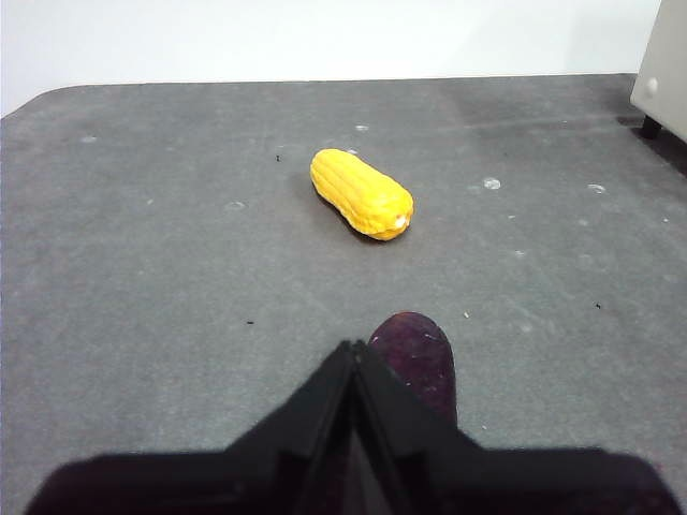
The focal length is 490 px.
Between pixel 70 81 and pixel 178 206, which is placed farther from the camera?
pixel 70 81

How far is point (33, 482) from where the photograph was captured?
21.9cm

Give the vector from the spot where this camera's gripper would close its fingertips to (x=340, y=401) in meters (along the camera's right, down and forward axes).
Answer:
(-0.003, 0.000, -0.024)

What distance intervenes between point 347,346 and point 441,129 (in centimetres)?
48.3

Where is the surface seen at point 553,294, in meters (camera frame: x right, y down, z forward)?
(0.133, 0.024, 0.322)

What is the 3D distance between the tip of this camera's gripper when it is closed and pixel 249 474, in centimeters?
7.0

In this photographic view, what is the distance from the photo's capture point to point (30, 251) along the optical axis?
1.201 ft

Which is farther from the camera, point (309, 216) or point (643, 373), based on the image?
point (309, 216)

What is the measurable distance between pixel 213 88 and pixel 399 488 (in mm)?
712

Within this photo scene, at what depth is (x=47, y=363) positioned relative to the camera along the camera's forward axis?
10.90 inches

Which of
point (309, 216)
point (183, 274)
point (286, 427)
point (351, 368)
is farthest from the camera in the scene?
point (309, 216)

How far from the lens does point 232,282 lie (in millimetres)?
335

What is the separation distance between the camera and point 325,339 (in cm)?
29.0

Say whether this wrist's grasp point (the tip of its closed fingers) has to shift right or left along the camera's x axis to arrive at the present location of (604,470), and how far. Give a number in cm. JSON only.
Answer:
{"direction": "right", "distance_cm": 2.7}

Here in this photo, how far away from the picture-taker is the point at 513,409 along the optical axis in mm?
249

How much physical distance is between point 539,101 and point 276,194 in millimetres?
401

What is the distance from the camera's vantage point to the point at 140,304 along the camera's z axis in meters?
0.32

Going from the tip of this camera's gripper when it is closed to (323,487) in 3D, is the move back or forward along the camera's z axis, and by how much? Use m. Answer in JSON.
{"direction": "back", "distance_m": 0.039}

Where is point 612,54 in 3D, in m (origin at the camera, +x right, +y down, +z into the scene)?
(0.392, -0.307, 0.736)

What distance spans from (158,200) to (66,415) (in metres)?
0.23

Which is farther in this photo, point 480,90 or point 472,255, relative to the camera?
point 480,90

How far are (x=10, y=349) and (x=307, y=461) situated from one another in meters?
0.29

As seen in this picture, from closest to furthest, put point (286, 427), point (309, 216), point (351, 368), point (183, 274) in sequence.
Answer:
point (286, 427)
point (351, 368)
point (183, 274)
point (309, 216)

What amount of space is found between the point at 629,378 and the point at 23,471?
305 mm

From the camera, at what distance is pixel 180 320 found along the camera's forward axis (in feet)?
1.00

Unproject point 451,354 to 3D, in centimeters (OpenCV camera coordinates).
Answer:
(4.9, 4.7, 23.8)

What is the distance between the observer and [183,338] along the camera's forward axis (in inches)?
11.47
